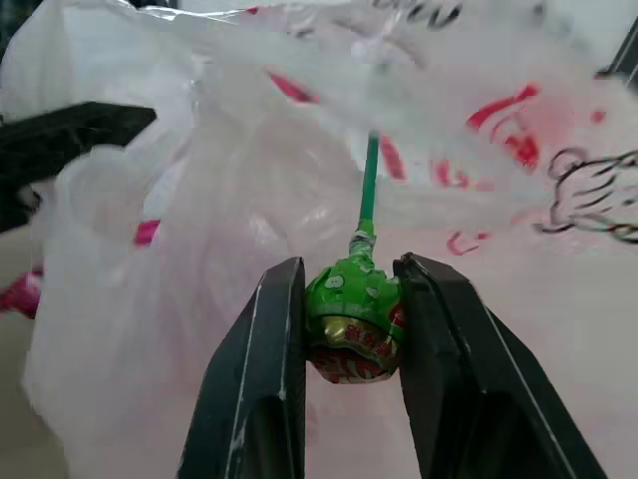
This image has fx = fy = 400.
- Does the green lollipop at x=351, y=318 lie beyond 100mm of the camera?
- no
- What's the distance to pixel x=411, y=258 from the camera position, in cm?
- 9.1cm
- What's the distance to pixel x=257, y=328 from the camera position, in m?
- 0.068m
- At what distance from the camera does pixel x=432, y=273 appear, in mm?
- 79mm
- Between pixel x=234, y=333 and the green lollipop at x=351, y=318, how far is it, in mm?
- 23mm
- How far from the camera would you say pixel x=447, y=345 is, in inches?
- 2.5in
